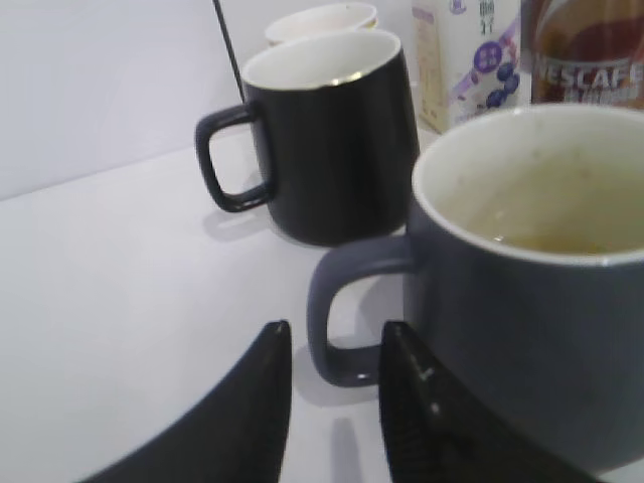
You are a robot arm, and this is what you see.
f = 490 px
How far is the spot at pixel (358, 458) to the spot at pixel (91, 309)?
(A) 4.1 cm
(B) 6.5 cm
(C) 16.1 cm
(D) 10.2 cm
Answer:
C
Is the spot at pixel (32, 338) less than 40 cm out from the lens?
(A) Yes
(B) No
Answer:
A
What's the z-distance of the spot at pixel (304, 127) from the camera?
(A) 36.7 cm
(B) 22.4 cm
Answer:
B
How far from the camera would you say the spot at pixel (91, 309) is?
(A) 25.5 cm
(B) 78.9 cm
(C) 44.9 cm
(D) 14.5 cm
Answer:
A
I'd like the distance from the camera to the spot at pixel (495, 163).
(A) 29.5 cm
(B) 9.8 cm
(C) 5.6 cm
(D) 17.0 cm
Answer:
D
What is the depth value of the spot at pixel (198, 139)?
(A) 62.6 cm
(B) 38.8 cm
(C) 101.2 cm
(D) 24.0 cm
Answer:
D
